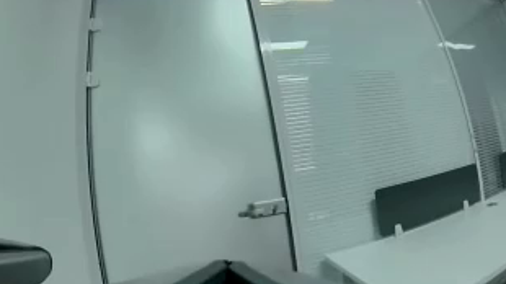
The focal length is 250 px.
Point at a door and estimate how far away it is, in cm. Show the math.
Pixel: (175, 139)
Edge pixels: (86, 137), (271, 116)
Apparent size = sqrt((271 - 86)^2 + (137 - 116)^2) = 186 px
Actual size: about 88.4 cm
Distance = focal length * actual size / apparent size = 250 * 88.4 / 186 = 118.8 cm
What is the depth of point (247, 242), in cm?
103.4
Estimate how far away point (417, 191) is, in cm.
102.7
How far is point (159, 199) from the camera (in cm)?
105.2
